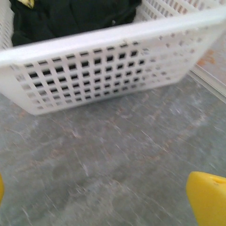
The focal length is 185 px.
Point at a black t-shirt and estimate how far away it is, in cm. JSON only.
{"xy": [74, 16], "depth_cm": 23.1}
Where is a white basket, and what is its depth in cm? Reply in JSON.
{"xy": [97, 70], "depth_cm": 16.4}
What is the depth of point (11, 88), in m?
0.153
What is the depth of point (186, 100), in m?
0.217
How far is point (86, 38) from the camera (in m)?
0.114
